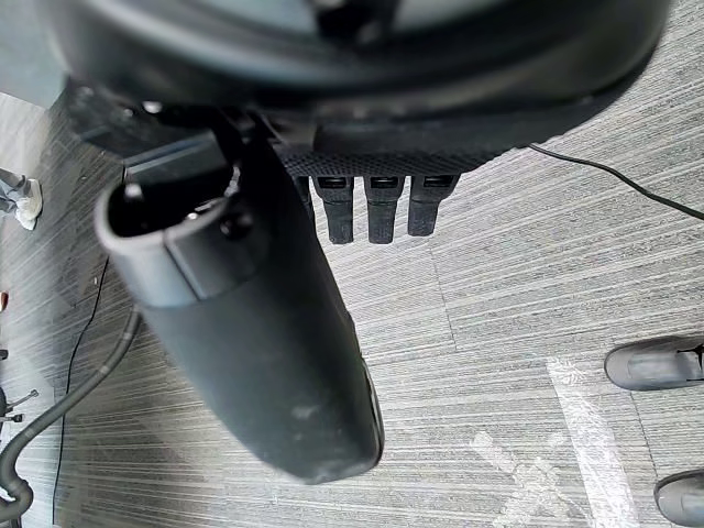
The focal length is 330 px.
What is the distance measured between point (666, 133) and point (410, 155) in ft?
2.076

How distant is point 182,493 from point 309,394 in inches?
53.28

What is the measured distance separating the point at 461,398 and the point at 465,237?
310 millimetres

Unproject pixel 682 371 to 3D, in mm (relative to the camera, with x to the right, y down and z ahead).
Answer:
(447, 142, 445)

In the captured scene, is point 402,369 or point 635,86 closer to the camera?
point 635,86

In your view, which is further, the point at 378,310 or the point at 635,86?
the point at 378,310

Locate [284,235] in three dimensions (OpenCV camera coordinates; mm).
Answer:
(-13, -6, 58)

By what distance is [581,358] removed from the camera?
20.90 inches

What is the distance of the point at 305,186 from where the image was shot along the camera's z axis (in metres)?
0.124

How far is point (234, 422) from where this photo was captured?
0.067 m

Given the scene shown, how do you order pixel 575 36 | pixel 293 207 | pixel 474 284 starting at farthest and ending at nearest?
pixel 474 284 → pixel 293 207 → pixel 575 36

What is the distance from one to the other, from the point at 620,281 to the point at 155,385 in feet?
4.583

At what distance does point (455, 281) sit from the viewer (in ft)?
2.134

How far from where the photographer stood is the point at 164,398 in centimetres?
116.7

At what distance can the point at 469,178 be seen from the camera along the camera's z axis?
2.134ft

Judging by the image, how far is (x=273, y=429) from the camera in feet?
0.226

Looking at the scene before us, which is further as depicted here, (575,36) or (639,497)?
(639,497)

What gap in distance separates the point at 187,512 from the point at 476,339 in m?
1.093

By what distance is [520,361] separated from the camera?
22.76 inches

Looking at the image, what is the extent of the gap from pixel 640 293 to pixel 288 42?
2.080ft

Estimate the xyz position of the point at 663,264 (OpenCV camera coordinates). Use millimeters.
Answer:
(452, -5, 483)

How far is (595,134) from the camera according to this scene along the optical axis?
0.534 meters

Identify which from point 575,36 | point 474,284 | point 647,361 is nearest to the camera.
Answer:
point 575,36
